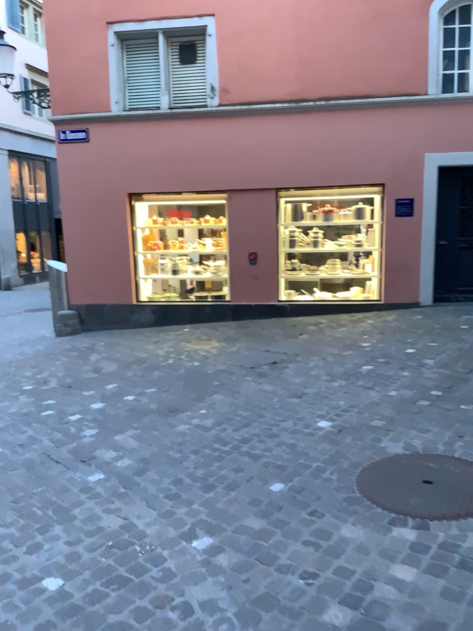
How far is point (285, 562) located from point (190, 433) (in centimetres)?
163

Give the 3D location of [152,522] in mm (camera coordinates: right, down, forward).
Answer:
(-393, 1016, 2510)

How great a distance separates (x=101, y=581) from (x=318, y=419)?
2023 millimetres

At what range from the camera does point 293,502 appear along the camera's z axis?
2600 millimetres

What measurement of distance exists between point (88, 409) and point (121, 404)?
0.27m

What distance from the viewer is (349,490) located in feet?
8.81

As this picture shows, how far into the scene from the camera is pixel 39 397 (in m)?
4.93

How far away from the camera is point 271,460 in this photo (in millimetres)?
3105

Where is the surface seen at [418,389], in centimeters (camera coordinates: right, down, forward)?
(146, 64, 420)

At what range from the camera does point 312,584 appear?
1.99 m

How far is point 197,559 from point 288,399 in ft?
7.10

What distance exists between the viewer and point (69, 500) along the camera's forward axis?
2.80m

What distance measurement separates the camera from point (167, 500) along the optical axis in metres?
2.72

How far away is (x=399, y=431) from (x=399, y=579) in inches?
59.6

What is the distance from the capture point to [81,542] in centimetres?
237

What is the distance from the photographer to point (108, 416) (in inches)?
165

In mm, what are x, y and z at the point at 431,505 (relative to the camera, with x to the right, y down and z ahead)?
(922, 926, 2490)
